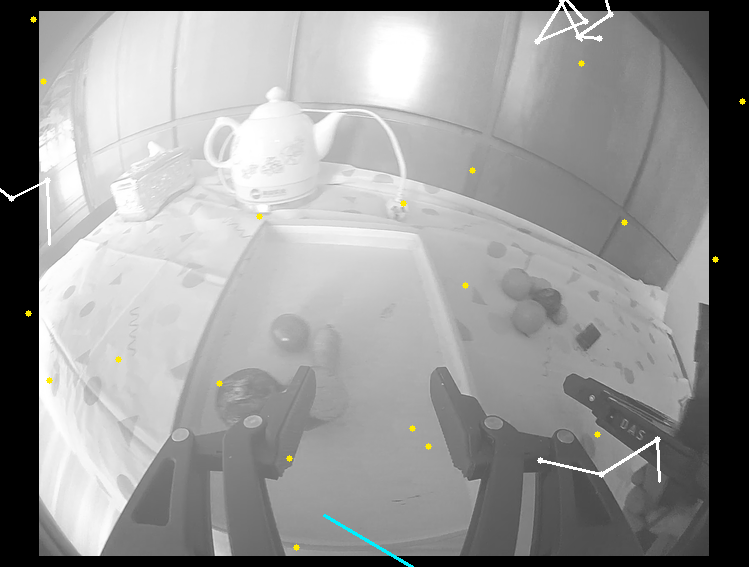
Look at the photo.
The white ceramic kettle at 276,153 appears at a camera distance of 0.300 metres.
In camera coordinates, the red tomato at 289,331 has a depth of 0.178 metres.
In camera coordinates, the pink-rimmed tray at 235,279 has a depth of 0.209 metres.
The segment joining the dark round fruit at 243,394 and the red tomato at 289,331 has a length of 0.059 metres.
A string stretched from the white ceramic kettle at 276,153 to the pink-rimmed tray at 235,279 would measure 0.209 metres.
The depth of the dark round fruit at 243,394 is 0.132 metres.
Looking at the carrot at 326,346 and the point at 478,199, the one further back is the point at 478,199.
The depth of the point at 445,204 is 0.440 metres.
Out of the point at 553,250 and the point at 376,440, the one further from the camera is the point at 553,250.
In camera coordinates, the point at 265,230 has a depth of 0.276 metres.
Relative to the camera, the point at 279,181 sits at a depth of 0.328 metres.
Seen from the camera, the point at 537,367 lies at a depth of 0.217 metres.
